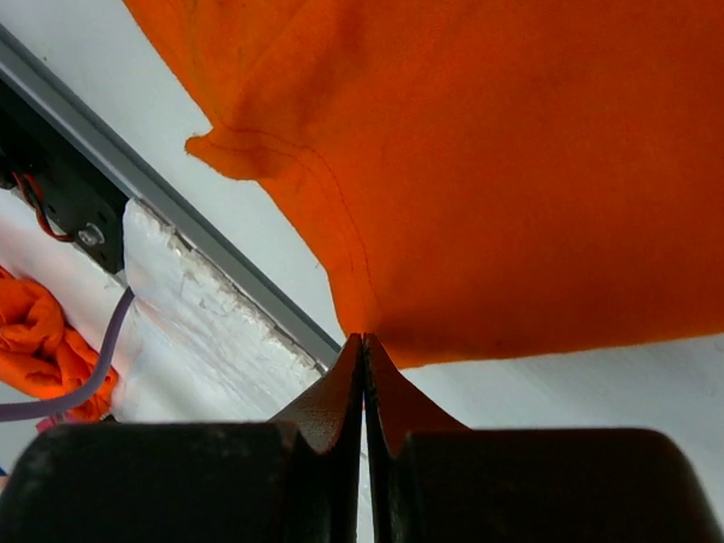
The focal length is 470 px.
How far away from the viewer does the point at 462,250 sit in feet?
0.426

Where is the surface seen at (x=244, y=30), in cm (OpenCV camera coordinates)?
(-2.9, -5.9, 11.4)

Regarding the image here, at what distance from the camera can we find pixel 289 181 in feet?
0.482

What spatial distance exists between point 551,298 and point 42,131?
0.239m

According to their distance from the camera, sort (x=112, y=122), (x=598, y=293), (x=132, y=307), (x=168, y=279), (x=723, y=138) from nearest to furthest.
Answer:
1. (x=723, y=138)
2. (x=598, y=293)
3. (x=112, y=122)
4. (x=168, y=279)
5. (x=132, y=307)

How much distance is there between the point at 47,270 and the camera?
0.384m

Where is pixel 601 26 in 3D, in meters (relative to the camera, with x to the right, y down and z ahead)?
(0.044, -0.045, 0.085)

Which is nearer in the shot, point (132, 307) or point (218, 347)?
point (218, 347)

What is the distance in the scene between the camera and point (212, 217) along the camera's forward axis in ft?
0.665

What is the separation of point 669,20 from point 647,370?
89 mm

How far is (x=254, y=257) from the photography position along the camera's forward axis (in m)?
0.203

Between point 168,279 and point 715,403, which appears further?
point 168,279

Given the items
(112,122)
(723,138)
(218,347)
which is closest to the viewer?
(723,138)

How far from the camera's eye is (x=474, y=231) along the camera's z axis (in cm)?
12.5

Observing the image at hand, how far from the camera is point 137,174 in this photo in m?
0.217

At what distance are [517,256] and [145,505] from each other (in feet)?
0.360

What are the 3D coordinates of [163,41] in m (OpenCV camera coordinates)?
(-0.060, -0.070, 0.143)

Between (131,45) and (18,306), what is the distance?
36.3cm

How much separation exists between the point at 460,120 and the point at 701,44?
4.6 cm

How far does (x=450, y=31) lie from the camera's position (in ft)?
0.316

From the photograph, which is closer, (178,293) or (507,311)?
(507,311)

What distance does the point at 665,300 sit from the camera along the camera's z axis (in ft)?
0.354
